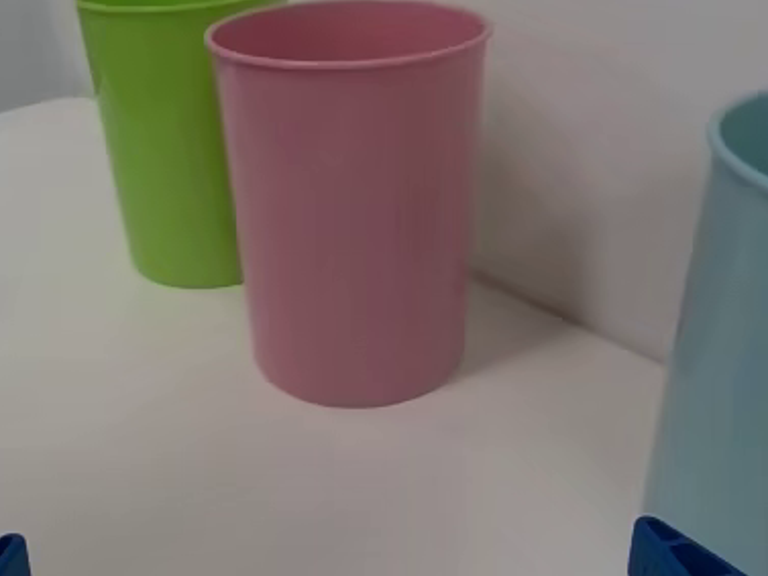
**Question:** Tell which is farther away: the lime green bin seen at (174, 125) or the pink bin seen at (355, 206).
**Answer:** The lime green bin.

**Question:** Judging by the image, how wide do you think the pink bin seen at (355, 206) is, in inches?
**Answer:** Around 5.7 inches.

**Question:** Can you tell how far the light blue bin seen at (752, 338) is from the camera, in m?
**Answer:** Around 0.285 meters.

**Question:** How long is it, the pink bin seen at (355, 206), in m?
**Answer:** Around 0.266 meters.

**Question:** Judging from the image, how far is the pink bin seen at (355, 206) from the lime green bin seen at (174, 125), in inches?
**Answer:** Around 8.2 inches.

